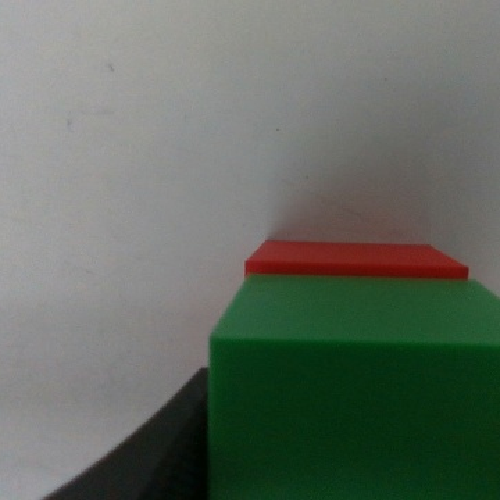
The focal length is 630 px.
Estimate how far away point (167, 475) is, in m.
0.082
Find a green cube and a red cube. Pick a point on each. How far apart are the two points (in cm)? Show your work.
Green cube: at (384, 403), depth ≈ 10.6 cm
Red cube: at (357, 260), depth ≈ 16.9 cm
Offset in the image plane ≈ 2.3 cm
Depth offset = 16.9 − 10.6 = 6.3 cm
Total distance = √(offset in the image plane² + depth offset²) = √(2.3² + 6.3²) = 6.7 cm
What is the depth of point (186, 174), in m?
0.181
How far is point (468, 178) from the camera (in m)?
0.187
